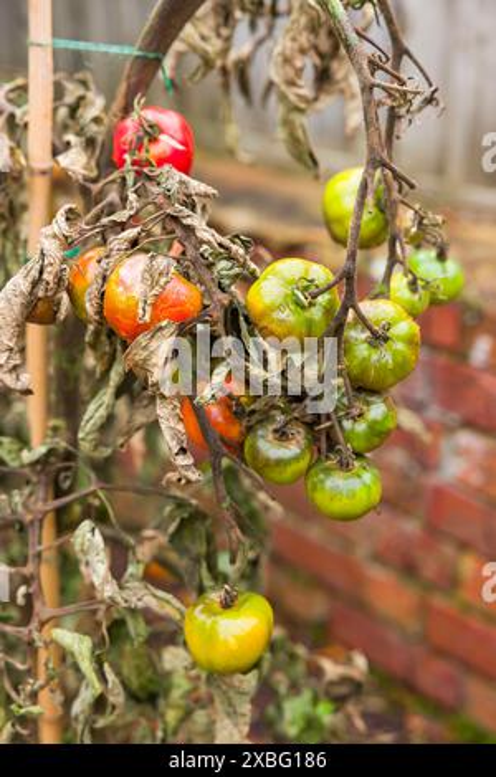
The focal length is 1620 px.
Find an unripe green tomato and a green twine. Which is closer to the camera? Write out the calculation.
Unripe green tomato: at (291, 300), depth ≈ 96.6 cm
Green twine: at (108, 52), depth ≈ 116.1 cm
Comparison: 96.6 < 116.1
Closer: unripe green tomato
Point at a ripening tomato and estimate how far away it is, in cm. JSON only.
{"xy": [162, 308], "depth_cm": 96.5}
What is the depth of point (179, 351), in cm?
97.8
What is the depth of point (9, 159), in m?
1.129
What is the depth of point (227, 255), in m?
0.980
